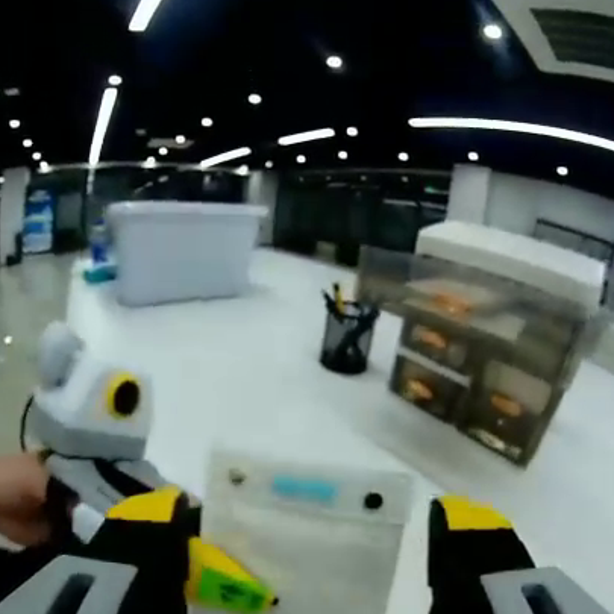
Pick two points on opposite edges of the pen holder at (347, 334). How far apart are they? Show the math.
True size: about 7.0 cm
Opposite edges: (325, 333), (370, 343)
Size in the image = sqrt((370 - 325)^2 + (343 - 333)^2) = 46 px
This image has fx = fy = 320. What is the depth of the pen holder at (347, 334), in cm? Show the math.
Depth = focal length * true size / size in the image = 320 * 7.0 / 46 = 48.7 cm
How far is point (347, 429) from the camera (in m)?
0.36
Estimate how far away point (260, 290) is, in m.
0.92
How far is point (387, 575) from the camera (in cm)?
10.7
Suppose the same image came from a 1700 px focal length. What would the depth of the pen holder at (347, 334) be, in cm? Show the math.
Depth = focal length * true size / size in the image = 1700 * 7.0 / 46 = 258.7 cm
